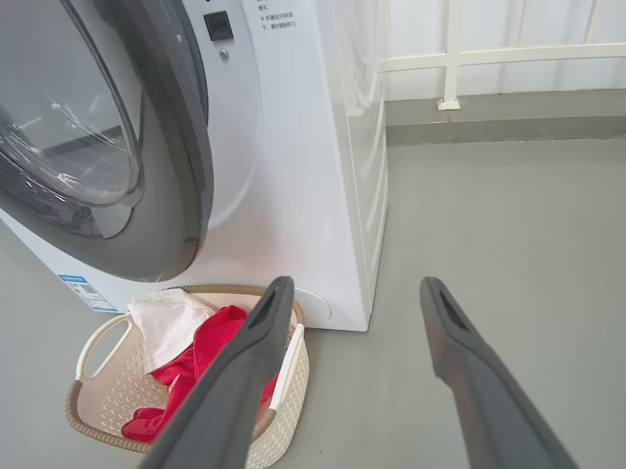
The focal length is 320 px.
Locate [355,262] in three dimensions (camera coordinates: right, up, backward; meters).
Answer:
(0.059, -0.040, -0.446)

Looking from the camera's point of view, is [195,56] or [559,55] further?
[559,55]

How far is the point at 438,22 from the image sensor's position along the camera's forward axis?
1108mm

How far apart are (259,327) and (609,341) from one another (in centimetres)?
64.1

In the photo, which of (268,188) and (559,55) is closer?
(268,188)

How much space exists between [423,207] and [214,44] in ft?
2.148

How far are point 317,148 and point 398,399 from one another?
0.388 metres

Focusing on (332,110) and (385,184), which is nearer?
(332,110)

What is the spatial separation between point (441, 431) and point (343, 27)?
1.727 ft

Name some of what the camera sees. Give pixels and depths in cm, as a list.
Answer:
- grey floor (549, 260): 61.4 cm
- white railing (516, 52): 102.0 cm

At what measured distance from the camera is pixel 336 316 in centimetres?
53.4

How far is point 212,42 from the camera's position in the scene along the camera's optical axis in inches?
13.11

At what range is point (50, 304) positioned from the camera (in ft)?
2.750

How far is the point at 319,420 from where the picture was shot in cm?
47.1

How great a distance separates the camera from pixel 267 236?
0.450 meters

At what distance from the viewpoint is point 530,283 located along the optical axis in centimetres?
58.3

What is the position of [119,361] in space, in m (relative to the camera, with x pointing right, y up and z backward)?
(-0.297, -0.196, -0.505)

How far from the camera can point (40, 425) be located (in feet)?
1.860
